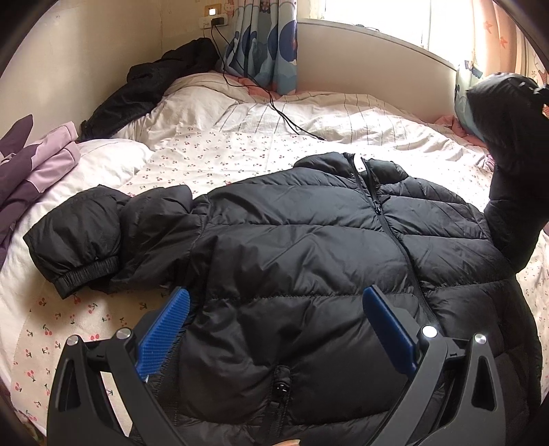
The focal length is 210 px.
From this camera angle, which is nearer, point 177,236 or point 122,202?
point 177,236

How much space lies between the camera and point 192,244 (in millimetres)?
195

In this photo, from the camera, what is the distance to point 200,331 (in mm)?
148

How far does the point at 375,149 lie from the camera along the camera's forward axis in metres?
0.453

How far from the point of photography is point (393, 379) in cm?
10.7

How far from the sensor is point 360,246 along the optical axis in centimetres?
21.9

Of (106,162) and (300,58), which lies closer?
(106,162)

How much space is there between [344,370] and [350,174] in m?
0.324

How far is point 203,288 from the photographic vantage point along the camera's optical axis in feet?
0.585

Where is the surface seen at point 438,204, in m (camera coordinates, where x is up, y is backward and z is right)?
(0.043, -0.299, 0.300)

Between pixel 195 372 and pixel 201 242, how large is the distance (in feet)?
0.390

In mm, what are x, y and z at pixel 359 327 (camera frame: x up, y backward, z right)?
(-79, -145, 67)

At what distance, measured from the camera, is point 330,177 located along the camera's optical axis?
33.9 cm

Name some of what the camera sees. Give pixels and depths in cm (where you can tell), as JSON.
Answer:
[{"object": "bed", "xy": [220, 151], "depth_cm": 48.9}, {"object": "black jacket", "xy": [309, 247], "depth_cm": 20.9}, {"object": "cable", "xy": [275, 106]}]

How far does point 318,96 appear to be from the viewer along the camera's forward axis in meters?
0.722

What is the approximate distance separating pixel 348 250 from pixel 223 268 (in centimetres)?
12.7

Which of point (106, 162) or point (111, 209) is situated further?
point (106, 162)

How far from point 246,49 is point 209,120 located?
489 mm
